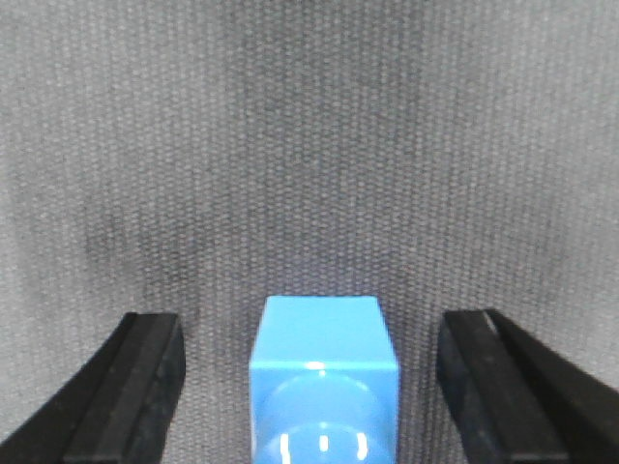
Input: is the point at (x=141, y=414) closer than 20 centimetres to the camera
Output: Yes
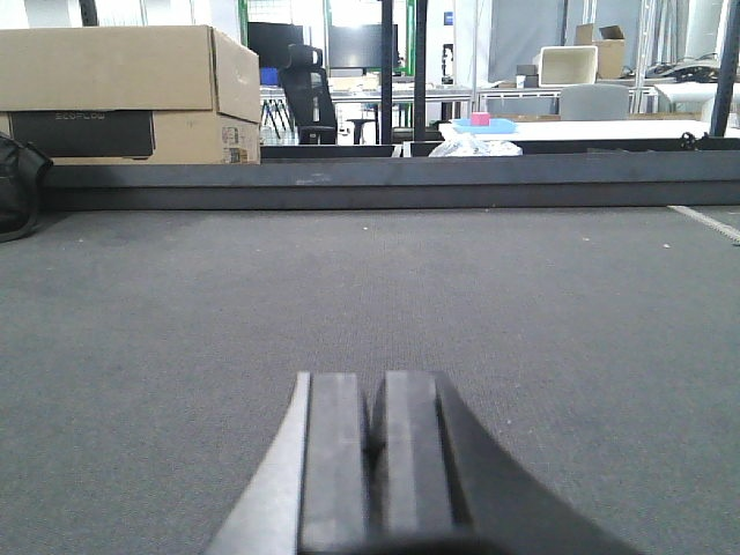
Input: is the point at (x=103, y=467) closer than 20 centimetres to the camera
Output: No
